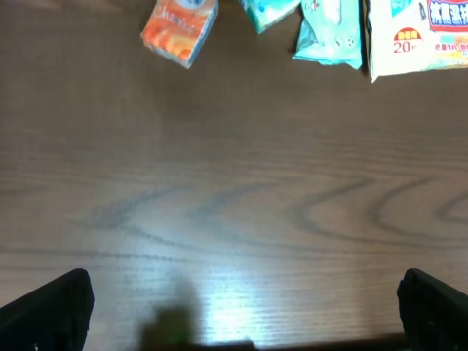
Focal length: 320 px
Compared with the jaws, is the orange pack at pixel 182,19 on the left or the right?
left
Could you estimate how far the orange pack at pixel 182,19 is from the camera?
around 30.7 centimeters
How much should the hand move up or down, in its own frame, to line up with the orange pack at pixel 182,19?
up by 7.4 centimeters
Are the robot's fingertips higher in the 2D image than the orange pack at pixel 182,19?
no
